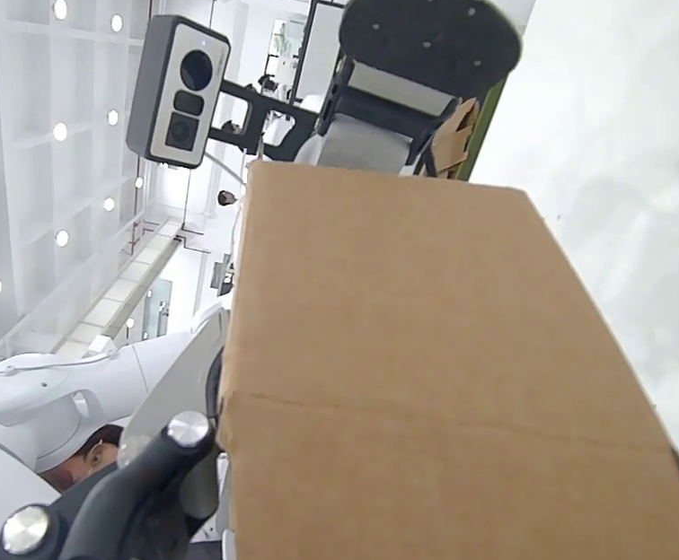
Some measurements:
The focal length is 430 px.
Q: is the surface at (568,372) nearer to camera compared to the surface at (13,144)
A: yes
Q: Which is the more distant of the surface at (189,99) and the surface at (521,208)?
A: the surface at (189,99)
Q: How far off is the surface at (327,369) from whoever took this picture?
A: ~72 mm
